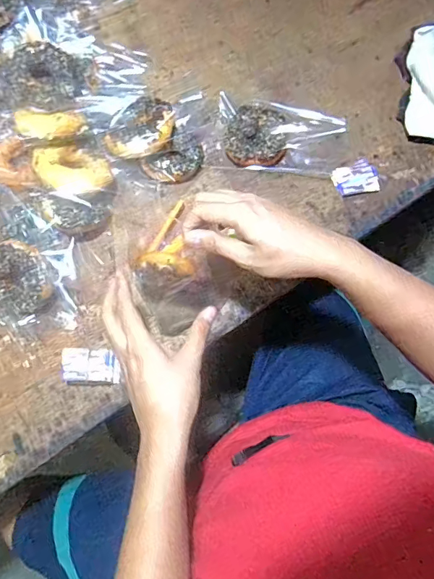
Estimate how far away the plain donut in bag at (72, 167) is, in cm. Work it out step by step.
Edges: (33, 170), (111, 170)
Actual size ≈ 9.8 cm
Size in the image = 111 − 33 = 78 px
Focal length ≈ 440 px
Distance = focal length × actual size ÷ size in the image = 440 × 9.8 ÷ 78 = 55.3 cm
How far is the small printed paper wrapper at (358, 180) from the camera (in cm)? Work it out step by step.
Edges: (332, 181), (378, 173)
Actual size ≈ 6.4 cm
Size in the image = √((378 − 332)² + (181 − 173)²) = 47 px
Distance = focal length × actual size ÷ size in the image = 440 × 6.4 ÷ 47 = 59.9 cm
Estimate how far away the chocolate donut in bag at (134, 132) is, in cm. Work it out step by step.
Edges: (104, 135), (173, 134)
Actual size ≈ 9.0 cm
Size in the image = √((173 − 104)² + (135 − 134)²) = 69 px
Distance = focal length × actual size ÷ size in the image = 440 × 9.0 ÷ 69 = 57.4 cm
